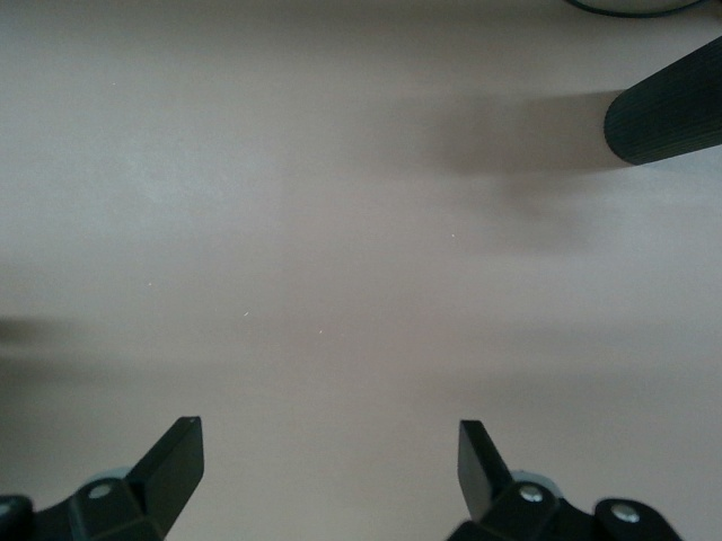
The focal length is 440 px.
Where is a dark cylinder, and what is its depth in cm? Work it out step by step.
Pixel: (668, 117)
Endpoints: (659, 71), (680, 154)
Size in the image = √((680 - 659)² + (154 - 71)²) = 86 px
Actual size ≈ 8.9 cm
Depth = focal length × actual size / size in the image = 440 × 8.9 / 86 = 45.5 cm
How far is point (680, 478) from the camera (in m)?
0.584
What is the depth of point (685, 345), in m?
0.568
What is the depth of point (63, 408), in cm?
57.9
